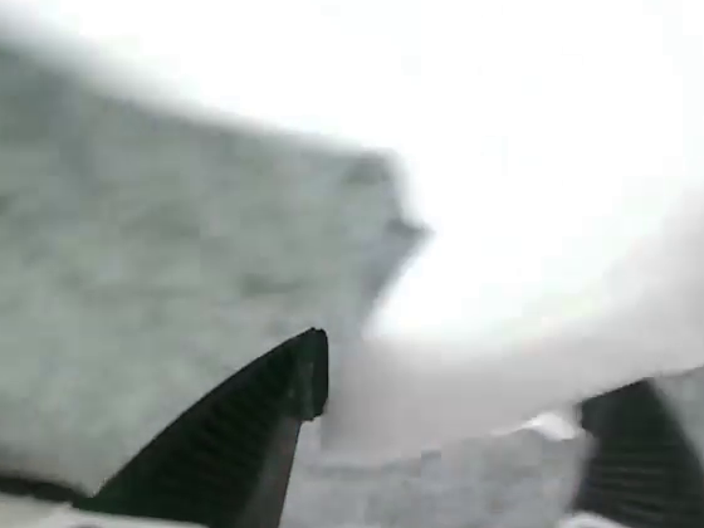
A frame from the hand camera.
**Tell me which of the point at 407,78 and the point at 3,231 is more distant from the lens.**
the point at 3,231

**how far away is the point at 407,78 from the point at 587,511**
3.2 inches

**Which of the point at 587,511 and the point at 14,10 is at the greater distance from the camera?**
the point at 14,10

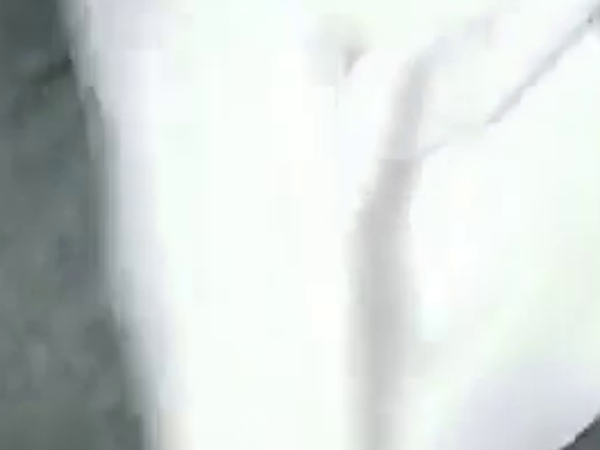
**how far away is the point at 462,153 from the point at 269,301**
2.3 inches

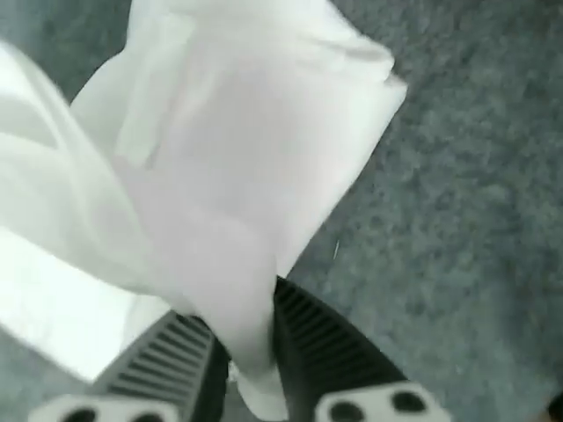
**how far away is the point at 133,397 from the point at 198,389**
0.5 inches

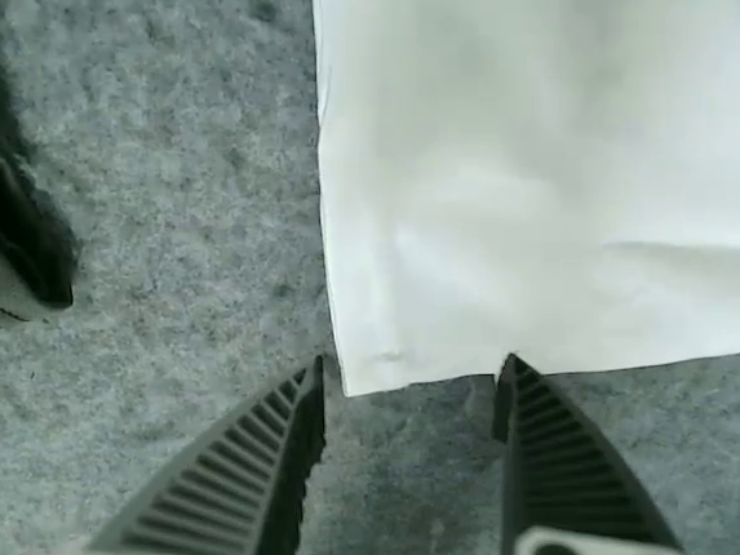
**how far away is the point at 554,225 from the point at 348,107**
2.4 inches

